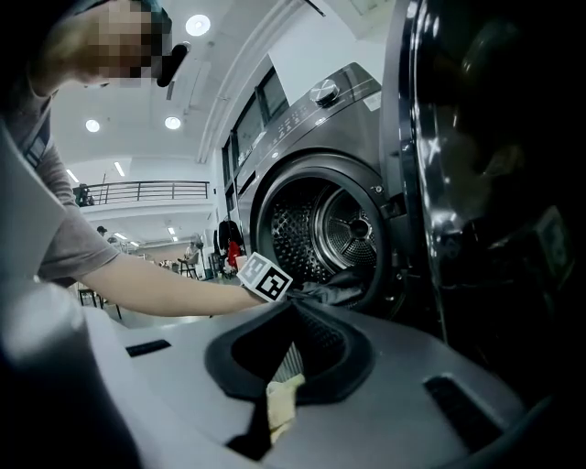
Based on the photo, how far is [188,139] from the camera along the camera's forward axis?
383.3 cm

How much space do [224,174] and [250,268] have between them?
207.11 inches

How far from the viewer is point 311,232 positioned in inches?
30.88

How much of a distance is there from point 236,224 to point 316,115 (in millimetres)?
3532

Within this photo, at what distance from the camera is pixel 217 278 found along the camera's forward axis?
3.50 metres

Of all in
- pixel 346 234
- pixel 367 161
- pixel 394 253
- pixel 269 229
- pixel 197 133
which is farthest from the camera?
pixel 197 133

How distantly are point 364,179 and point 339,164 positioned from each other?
6.0 centimetres

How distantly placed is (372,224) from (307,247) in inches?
21.62

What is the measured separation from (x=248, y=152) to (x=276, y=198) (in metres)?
3.09

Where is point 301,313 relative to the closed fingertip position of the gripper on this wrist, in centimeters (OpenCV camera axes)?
(1.4, 0.5, -1.5)

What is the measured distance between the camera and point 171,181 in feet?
13.37

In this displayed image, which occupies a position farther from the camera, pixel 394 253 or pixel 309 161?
pixel 309 161

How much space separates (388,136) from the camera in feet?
0.37

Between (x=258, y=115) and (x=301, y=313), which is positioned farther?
(x=258, y=115)

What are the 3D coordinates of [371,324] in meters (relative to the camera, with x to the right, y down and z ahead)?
(0.045, 0.052, 0.063)

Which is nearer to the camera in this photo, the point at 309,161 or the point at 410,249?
the point at 410,249

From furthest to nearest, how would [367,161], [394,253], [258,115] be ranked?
[258,115]
[367,161]
[394,253]

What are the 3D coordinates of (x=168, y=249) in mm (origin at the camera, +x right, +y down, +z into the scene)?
(-4923, 646, 4360)

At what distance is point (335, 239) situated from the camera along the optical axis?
775 millimetres

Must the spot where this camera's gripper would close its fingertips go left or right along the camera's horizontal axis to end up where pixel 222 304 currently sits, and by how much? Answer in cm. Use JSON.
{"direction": "left", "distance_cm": 12.8}

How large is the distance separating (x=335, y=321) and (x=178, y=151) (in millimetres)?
6969

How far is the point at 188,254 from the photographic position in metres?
3.13

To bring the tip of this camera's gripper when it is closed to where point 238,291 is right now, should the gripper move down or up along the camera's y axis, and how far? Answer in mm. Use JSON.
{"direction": "down", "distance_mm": 64}

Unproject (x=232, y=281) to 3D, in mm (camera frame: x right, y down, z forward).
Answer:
(-1253, 1014, 2667)

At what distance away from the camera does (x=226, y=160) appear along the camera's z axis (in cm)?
446.8

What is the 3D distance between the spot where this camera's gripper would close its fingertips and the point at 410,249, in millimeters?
149

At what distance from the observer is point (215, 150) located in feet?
14.38
